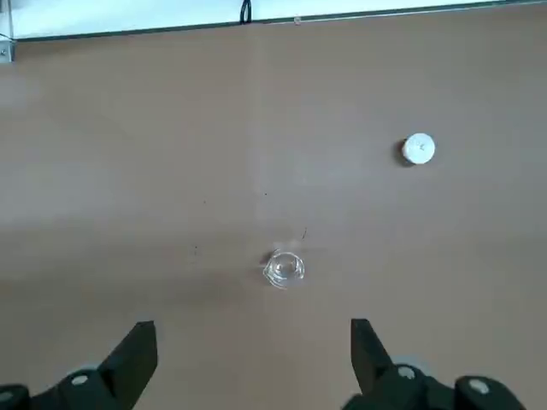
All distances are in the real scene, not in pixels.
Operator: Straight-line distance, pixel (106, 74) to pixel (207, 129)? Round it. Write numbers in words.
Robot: Twenty-one centimetres
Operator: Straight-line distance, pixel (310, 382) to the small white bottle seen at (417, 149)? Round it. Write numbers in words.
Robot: Forty-five centimetres
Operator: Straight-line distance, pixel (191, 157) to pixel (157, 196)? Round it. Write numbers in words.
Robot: Nine centimetres
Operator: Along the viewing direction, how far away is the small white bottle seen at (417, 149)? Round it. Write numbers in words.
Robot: Fifty-six centimetres
